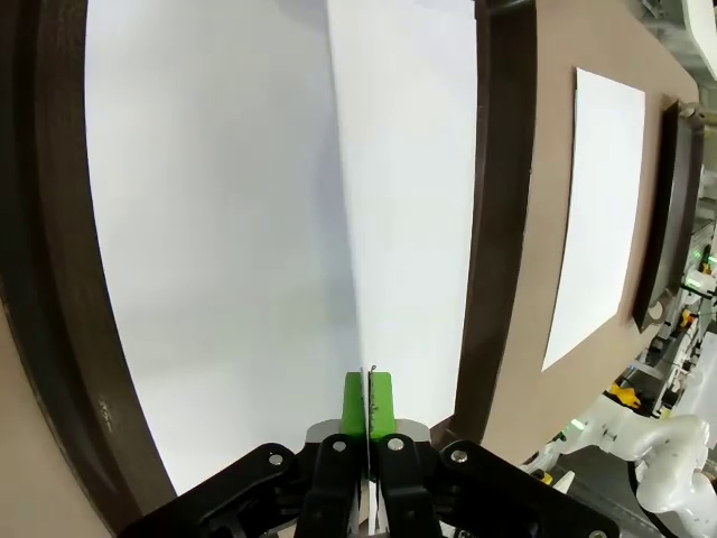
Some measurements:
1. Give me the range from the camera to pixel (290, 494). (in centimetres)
9.3 centimetres
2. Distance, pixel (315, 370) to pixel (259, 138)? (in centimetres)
13.1 centimetres
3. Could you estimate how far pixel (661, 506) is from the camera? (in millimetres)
577 millimetres
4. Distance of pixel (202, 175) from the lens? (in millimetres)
160 millimetres
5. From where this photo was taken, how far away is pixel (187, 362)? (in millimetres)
182 millimetres
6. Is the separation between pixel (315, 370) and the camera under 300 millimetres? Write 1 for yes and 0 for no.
1
